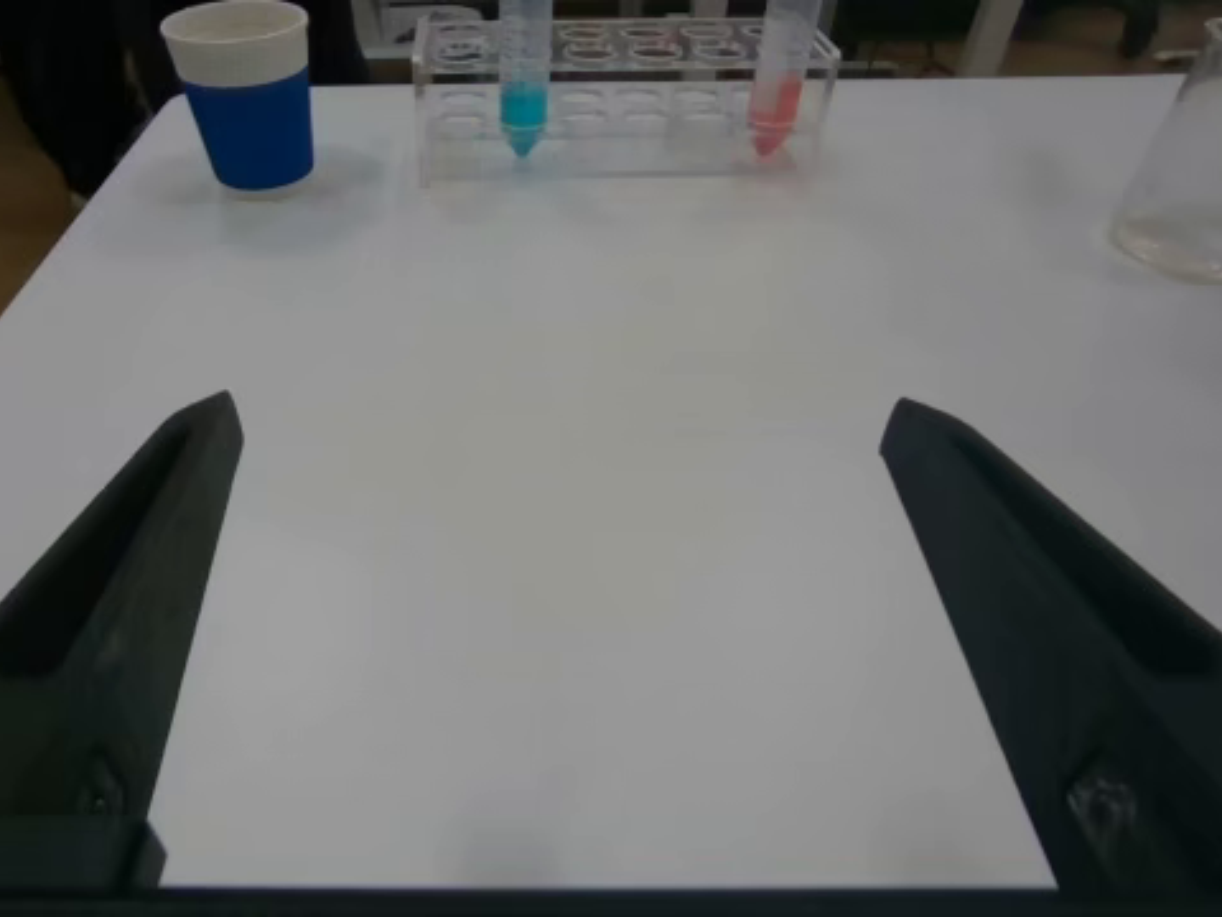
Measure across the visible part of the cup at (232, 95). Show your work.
Physical size ≈ 6.4 cm
Opposite edges: (188, 98), (310, 92)
Size in pixels = √((310 − 188)² + (98 − 92)²) = 122 px
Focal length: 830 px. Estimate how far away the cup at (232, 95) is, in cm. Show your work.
Depth = focal length × physical size ÷ size in pixels = 830 × 6.4 ÷ 122 = 43.5 cm
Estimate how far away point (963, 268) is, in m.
0.424
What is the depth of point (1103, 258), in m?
0.429
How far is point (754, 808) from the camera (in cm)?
22.5
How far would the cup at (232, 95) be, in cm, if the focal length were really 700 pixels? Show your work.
Depth = focal length × physical size ÷ size in pixels = 700 × 6.4 ÷ 122 = 36.7 cm
